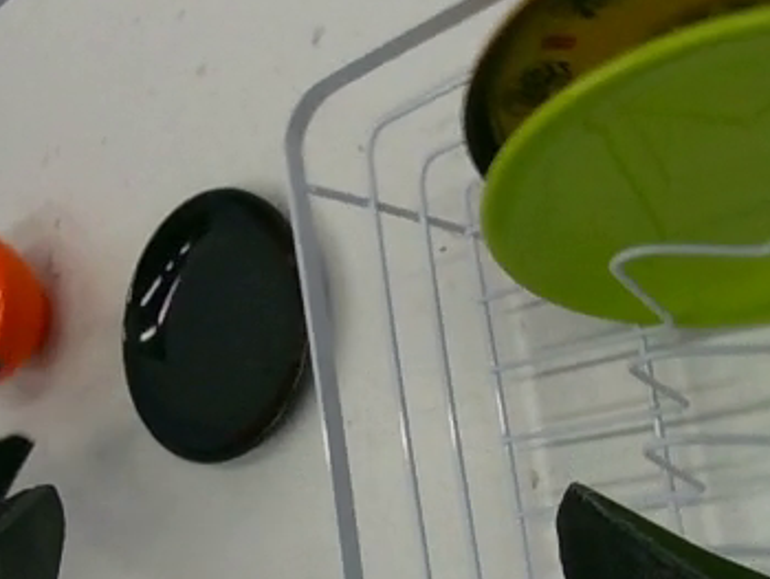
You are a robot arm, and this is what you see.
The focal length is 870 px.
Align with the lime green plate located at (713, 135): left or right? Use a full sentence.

With the gripper as reference, the lime green plate located at (713, 135) sits to the right.

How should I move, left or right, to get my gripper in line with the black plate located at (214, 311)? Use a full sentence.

The lateral correction needed for the black plate located at (214, 311) is to the left.

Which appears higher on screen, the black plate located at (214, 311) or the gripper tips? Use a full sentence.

The black plate located at (214, 311) is higher in the 2D image.

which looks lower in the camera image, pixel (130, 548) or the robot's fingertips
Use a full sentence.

Pixel (130, 548) is lower in the camera image.

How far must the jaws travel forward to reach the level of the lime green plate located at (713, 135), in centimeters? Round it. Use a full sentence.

In the gripper's forward direction, the gap from the tips to the lime green plate located at (713, 135) measures 10cm.

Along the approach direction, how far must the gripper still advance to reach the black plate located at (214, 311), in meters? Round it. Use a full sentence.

The approach-axis offset between the TCP and the black plate located at (214, 311) is 0.26m.

